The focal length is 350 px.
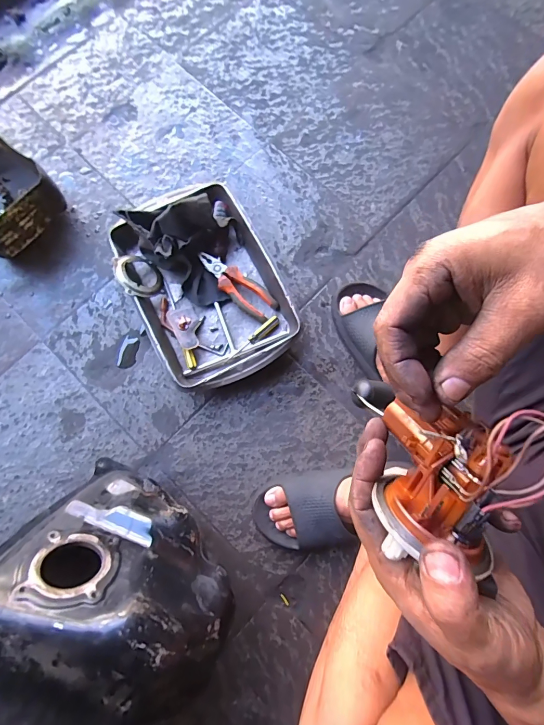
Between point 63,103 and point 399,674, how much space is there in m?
1.061

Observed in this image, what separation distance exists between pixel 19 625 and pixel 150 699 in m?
0.143

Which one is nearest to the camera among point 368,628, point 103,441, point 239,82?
point 368,628

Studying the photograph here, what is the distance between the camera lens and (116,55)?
76.1cm

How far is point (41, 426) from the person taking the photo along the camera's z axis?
60.1cm

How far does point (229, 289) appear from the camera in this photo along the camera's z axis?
2.064 ft

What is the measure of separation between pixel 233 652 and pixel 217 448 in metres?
0.306

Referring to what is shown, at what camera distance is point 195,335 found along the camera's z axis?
2.011 feet

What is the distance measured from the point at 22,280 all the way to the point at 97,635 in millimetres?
606

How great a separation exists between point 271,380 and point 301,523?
0.777ft

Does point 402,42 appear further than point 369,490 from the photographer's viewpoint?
Yes

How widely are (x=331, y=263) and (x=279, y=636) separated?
63.3 centimetres

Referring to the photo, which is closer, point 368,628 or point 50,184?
point 368,628

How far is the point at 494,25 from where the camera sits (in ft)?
2.486

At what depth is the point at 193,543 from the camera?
17.40 inches

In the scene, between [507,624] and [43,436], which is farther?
[43,436]

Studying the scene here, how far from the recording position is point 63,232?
0.675 meters

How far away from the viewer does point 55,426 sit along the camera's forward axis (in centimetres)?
60.2

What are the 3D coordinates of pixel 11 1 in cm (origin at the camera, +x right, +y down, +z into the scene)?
(-64.7, -89.4, 86.5)

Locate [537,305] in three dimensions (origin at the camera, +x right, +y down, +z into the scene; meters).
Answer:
(0.123, -0.027, 0.161)

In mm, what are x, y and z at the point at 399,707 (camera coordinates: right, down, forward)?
(85, 230, 233)

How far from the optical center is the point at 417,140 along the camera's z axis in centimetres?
71.3

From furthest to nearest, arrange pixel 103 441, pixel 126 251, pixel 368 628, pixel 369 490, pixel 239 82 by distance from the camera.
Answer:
pixel 239 82 → pixel 126 251 → pixel 103 441 → pixel 368 628 → pixel 369 490
